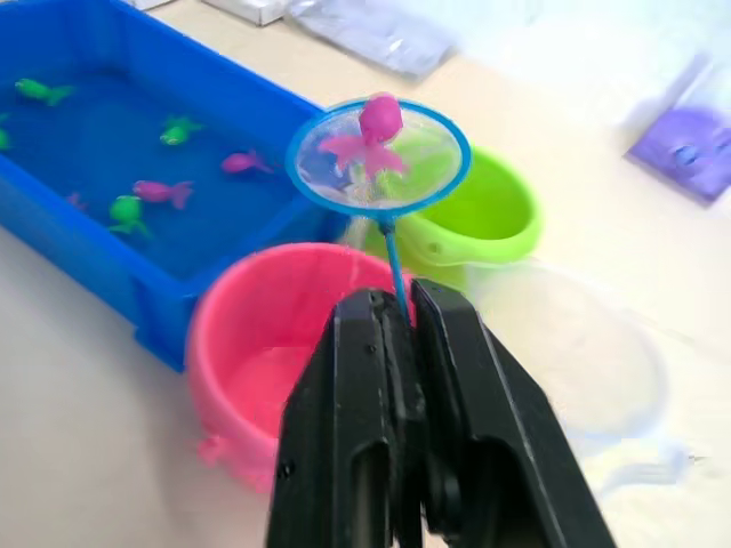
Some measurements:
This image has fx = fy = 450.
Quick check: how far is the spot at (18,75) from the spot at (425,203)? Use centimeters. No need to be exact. I get 37 cm.
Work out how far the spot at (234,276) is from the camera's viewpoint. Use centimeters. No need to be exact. The spot at (234,276) sits about 20 cm away.
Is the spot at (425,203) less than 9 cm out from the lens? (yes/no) no
